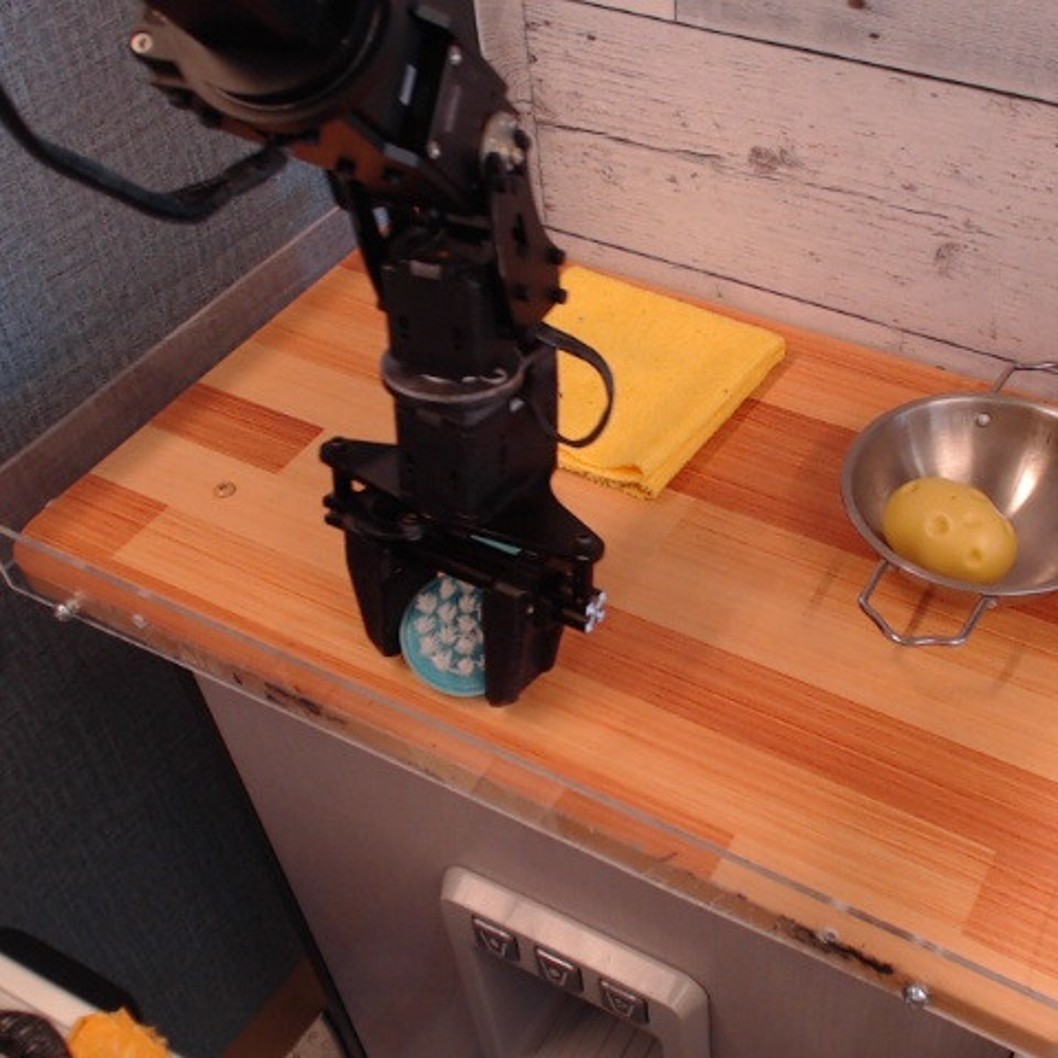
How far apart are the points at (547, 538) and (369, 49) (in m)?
0.165
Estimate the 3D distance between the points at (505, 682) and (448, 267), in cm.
13.2
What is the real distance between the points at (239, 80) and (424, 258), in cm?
9.9
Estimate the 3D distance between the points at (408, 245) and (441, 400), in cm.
4.2
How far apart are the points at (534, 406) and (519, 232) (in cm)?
6.6
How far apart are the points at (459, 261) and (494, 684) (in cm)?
13.5
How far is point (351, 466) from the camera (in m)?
0.414
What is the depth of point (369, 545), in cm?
41.5
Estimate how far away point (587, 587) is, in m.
0.393
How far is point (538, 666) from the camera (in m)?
0.435
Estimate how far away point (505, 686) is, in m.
0.416
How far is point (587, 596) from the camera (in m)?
0.395
